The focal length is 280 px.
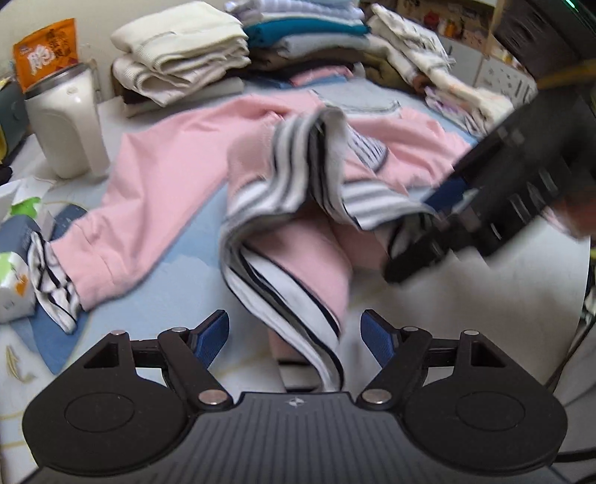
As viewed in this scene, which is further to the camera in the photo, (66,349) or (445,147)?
(445,147)

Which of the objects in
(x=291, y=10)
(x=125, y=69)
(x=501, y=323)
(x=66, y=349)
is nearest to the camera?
(x=66, y=349)

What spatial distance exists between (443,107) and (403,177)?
0.387 m

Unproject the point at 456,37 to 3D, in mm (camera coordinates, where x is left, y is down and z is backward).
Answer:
(-1482, -1945, -1681)

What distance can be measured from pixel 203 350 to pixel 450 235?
0.115m

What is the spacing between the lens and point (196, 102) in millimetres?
414

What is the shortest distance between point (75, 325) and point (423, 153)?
15.37 inches

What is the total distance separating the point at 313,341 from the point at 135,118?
0.454 m

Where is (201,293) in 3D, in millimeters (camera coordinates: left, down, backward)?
(67, 32, -190)

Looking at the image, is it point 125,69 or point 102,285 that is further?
point 125,69

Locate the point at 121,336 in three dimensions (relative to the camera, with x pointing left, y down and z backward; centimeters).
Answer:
(6.3, 3.2, -8.3)

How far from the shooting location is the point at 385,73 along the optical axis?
0.562 m

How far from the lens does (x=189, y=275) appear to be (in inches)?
7.80

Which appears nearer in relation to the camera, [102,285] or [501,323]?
[102,285]

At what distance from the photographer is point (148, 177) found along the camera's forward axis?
0.811ft

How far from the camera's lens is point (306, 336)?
12.1cm

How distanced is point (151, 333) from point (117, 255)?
0.213 feet

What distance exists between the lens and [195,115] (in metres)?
0.336

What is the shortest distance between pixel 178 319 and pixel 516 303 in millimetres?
296

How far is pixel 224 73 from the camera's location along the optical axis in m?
0.384

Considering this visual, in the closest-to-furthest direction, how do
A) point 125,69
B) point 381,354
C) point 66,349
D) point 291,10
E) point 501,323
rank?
point 381,354 < point 66,349 < point 501,323 < point 125,69 < point 291,10

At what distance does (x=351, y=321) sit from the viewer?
0.612 ft

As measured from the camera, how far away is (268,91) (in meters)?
0.472
